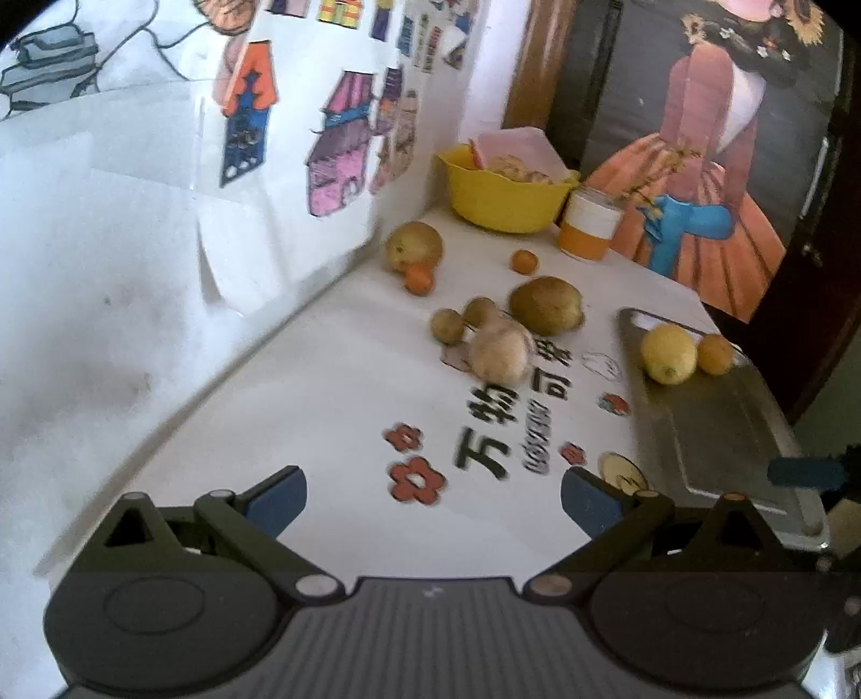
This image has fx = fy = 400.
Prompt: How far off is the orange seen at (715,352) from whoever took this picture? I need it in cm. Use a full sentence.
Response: From the viewpoint of this photo, the orange seen at (715,352) is 34.3 centimetres away.

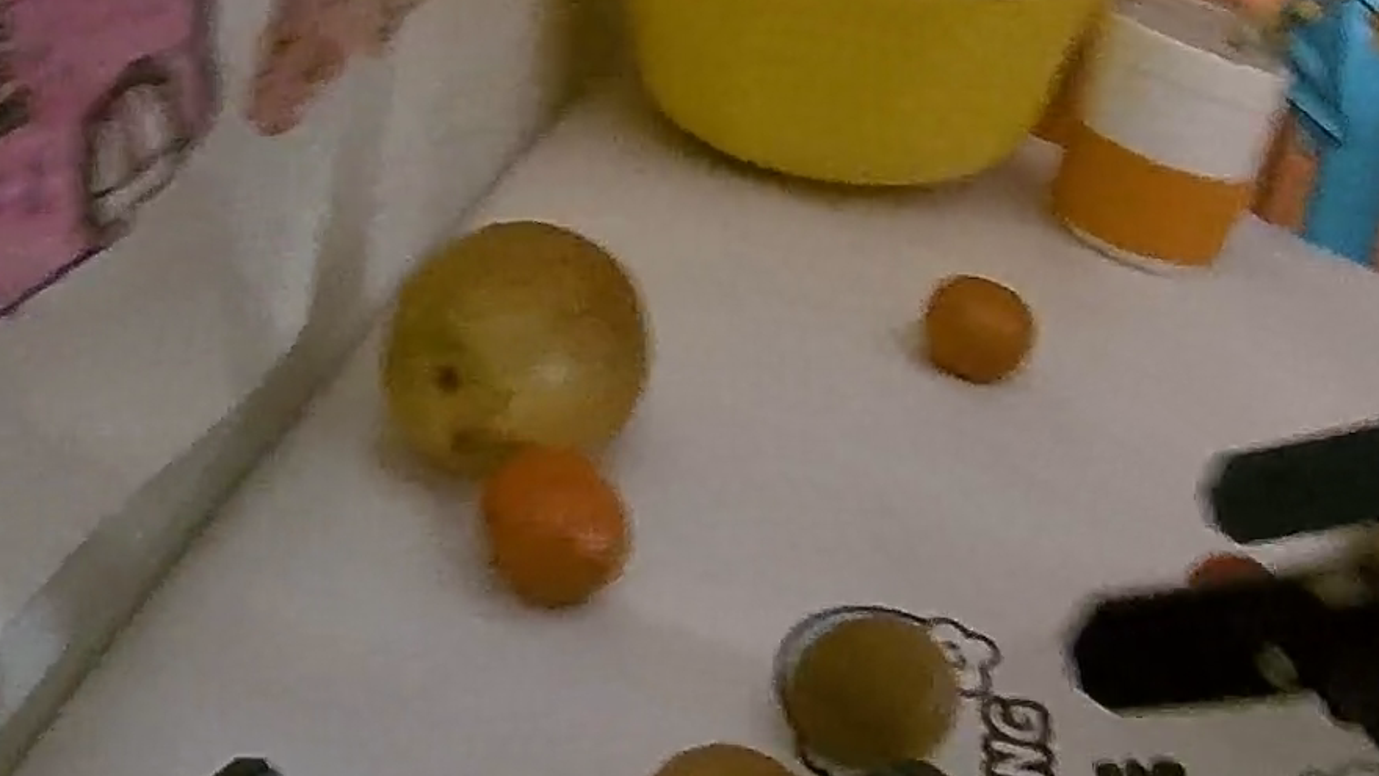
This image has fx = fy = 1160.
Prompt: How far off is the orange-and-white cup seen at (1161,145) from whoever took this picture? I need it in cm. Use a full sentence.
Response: From the viewpoint of this photo, the orange-and-white cup seen at (1161,145) is 38.1 centimetres away.

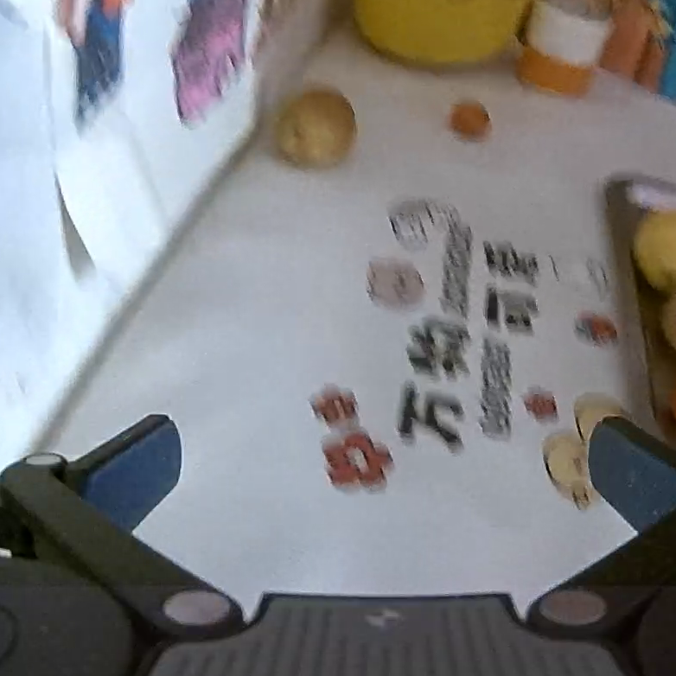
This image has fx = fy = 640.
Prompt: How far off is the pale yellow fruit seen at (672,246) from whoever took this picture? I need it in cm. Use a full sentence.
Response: From the viewpoint of this photo, the pale yellow fruit seen at (672,246) is 39.1 centimetres away.

